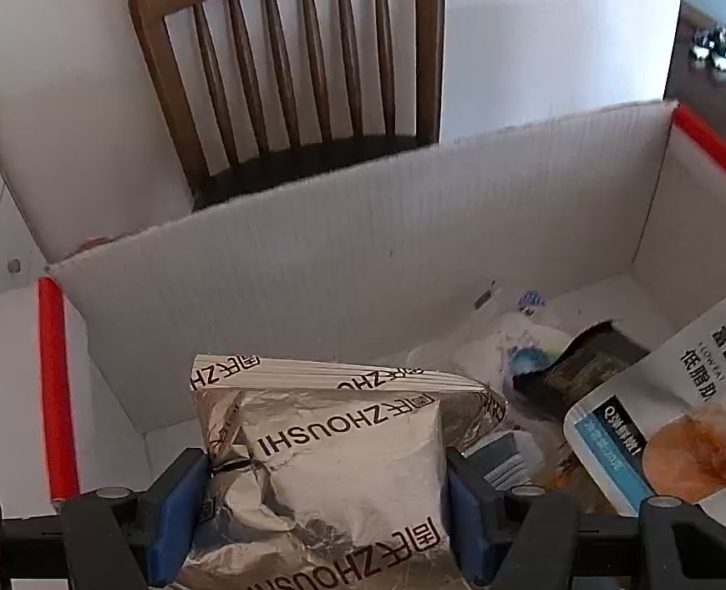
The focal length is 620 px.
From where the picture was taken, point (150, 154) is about 98 centimeters away.
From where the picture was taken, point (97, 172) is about 97 centimeters away.
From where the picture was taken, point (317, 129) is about 100 centimeters away.
